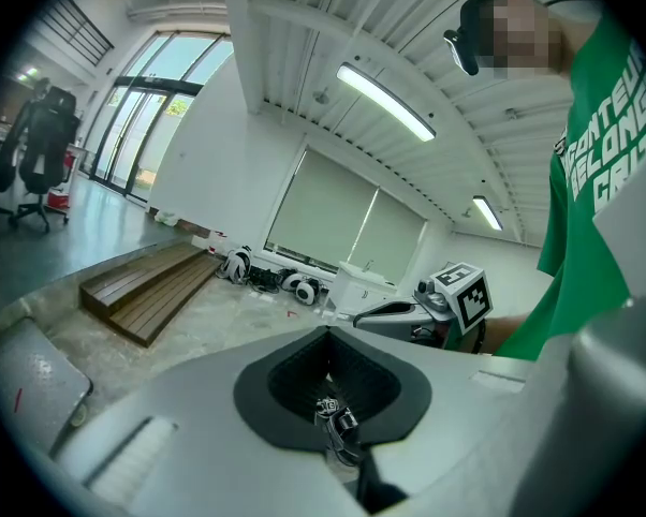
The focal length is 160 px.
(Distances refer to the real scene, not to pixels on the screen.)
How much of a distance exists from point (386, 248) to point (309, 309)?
2.457m

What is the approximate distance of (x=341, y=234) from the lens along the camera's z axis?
11.088 ft

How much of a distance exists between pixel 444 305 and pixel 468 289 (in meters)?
0.039

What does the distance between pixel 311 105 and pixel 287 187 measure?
1.407 meters

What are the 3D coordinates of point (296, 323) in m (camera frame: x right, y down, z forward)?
(-0.321, 0.795, 1.913)

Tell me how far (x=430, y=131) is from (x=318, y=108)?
5.677 feet

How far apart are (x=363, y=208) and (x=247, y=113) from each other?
2.938 meters

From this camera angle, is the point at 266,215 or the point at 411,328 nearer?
the point at 411,328

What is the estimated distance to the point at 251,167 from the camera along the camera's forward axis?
2418mm

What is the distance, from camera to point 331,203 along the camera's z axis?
10.267 ft

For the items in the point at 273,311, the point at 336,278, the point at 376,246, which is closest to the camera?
the point at 273,311

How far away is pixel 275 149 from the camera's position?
2.432 meters

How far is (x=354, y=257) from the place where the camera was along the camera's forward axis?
11.881 ft

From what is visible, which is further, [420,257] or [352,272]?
[420,257]

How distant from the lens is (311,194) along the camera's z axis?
297.5 centimetres

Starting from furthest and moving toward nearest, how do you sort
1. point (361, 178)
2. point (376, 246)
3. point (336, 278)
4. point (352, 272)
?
point (376, 246)
point (361, 178)
point (336, 278)
point (352, 272)

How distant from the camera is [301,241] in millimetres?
3191

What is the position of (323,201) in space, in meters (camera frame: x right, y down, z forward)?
(0.008, -1.132, 3.077)

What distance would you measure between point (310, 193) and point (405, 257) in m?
2.923

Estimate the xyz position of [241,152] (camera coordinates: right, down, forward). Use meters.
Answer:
(-1.396, -1.788, 2.294)

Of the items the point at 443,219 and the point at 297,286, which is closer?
the point at 297,286

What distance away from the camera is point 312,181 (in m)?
2.909

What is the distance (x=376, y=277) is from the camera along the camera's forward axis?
8.774 feet
